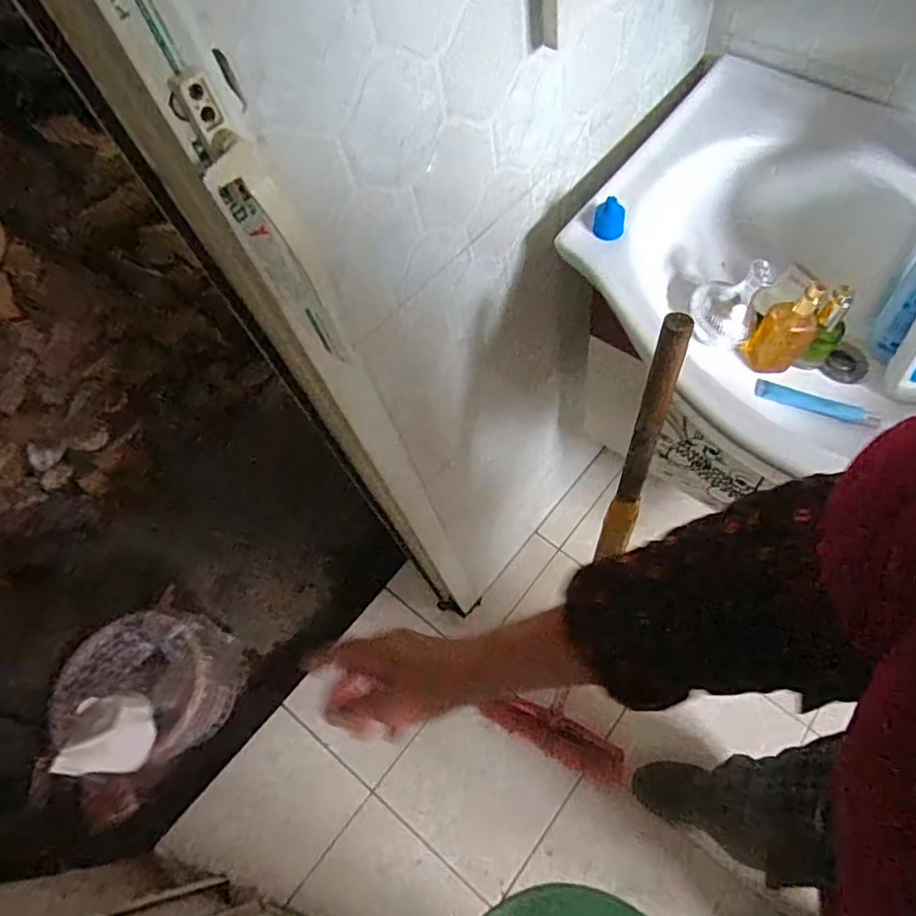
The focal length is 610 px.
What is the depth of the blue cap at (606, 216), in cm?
62.5
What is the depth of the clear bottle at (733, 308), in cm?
66.9
